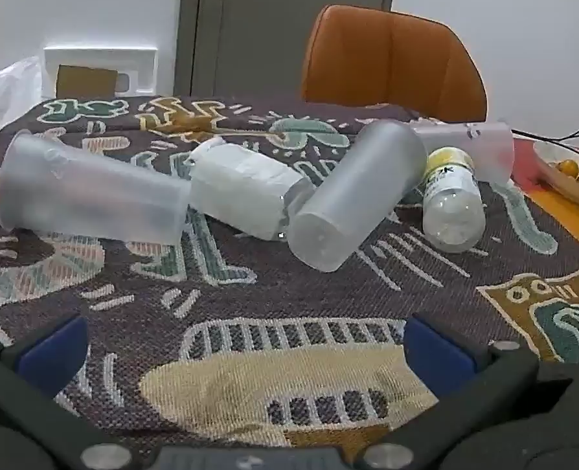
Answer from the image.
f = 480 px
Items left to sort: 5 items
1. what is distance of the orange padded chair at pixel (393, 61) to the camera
Its depth is about 1051 mm.
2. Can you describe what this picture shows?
Several frosted cups and small white or clear containers lie on a dark patterned cloth, with an orange-brown chair behind them and gripper fingers with blue pads at the bottom.
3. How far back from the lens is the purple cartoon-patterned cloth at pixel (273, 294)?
Estimated at 371 mm.
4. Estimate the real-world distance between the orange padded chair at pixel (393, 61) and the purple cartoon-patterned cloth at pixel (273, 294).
Close to 852 mm.
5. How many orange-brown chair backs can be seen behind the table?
There is one orange-brown chair back behind the table.
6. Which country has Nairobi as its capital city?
Nairobi is the capital city of Kenya.
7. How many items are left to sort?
There are 5 items left to sort.
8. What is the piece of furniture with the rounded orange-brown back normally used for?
It is a chair, which is normally used for sitting on.
